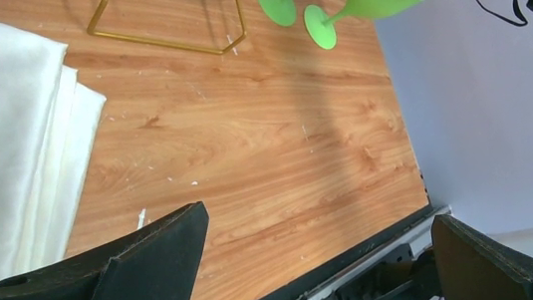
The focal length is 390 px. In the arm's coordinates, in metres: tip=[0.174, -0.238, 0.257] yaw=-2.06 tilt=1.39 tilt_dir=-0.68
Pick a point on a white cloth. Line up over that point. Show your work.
White cloth: at (47, 115)
Spot straight below the gripper: (91, 279)
Gap right in the image ≈ -0.068 m
Gap up in the image ≈ 0.109 m
Image right, in the arm's axes = (cos(yaw), sin(yaw)) = (cos(-2.06), sin(-2.06)) = (-0.470, -0.883)
Image up, in the arm's axes = (-sin(yaw), cos(yaw)) = (0.883, -0.470)
Move = gap right × image right + gap up × image up = -0.068 × (-0.470, -0.883) + 0.109 × (0.883, -0.470) = (0.128, 0.009) m
Target = tip + move = (0.174, -0.238) + (0.128, 0.009) = (0.302, -0.229) m
Distance to move = √(0.128² + 0.009²) = 0.128 m
Already lined up (within 0.02 m)? 0.128 ≥ 0.02, so no
